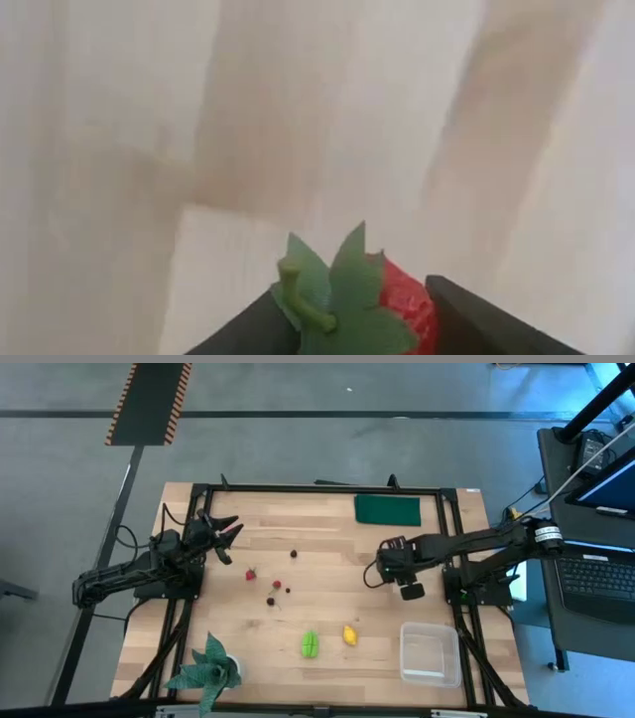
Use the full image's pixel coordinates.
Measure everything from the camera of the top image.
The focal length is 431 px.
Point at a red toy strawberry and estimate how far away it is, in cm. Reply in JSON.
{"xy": [395, 344], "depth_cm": 8.4}
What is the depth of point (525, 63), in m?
0.173
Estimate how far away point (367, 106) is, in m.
0.166
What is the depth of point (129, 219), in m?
0.163
